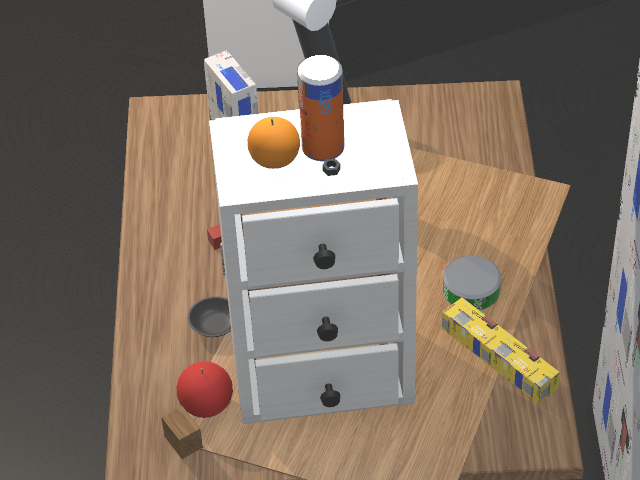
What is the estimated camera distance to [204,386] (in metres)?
2.388

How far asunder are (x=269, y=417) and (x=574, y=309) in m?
1.485

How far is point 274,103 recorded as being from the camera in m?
2.878

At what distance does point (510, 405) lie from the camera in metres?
2.439

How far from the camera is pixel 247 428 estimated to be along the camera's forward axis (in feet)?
7.947

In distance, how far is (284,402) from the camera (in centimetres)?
238.5

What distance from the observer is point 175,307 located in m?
2.581

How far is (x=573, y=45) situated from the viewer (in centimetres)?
433.7

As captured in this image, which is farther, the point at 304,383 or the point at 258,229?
the point at 304,383

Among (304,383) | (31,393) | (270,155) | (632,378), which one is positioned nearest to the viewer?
(270,155)

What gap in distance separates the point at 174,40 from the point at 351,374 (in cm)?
218.9

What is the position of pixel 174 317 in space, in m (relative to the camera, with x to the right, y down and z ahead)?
(-0.214, 0.114, 2.568)

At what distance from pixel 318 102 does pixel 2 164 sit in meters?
2.164

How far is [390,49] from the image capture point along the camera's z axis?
434.8 cm

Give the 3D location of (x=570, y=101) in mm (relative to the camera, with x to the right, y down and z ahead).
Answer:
(603, -333, 4199)

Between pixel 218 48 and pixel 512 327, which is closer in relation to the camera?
pixel 512 327

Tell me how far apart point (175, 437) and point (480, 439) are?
0.418 meters
